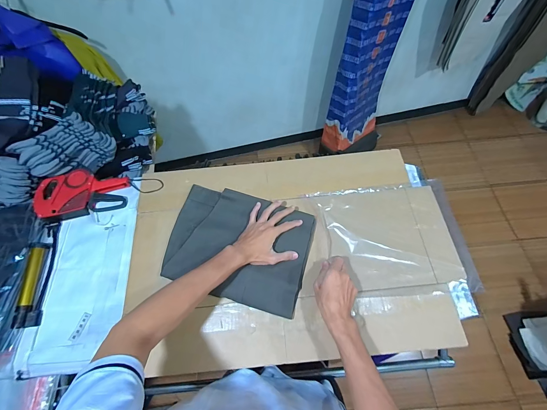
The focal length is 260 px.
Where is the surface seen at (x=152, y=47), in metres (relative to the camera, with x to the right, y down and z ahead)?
(-0.649, -0.841, 1.396)

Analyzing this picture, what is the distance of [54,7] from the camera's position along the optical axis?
113.0 cm

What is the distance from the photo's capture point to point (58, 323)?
57.7 centimetres

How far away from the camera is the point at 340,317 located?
1.614 ft

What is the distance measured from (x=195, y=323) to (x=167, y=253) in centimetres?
17.7

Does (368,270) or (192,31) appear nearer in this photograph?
(368,270)

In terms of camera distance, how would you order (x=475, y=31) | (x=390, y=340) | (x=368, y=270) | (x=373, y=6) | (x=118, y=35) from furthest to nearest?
(x=475, y=31), (x=118, y=35), (x=373, y=6), (x=368, y=270), (x=390, y=340)

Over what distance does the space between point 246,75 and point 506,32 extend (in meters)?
1.655

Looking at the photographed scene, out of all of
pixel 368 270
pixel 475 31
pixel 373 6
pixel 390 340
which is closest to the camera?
pixel 390 340

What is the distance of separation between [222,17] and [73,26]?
70.3 cm

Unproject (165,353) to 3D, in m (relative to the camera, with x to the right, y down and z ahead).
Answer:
(-0.226, 0.309, 0.536)

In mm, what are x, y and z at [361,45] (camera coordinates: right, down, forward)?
(430, -784, 1292)

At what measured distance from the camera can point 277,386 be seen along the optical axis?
49.9 centimetres

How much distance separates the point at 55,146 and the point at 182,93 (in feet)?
3.576

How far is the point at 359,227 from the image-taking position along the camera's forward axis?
0.663 metres

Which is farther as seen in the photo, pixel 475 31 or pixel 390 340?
pixel 475 31

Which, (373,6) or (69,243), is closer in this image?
(69,243)

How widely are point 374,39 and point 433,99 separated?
91.5cm

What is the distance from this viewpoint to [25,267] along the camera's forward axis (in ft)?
1.996

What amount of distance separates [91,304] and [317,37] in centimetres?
164.5

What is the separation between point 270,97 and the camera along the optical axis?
1.751m

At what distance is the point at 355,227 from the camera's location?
26.15 inches

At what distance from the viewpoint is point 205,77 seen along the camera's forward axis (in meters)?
1.616
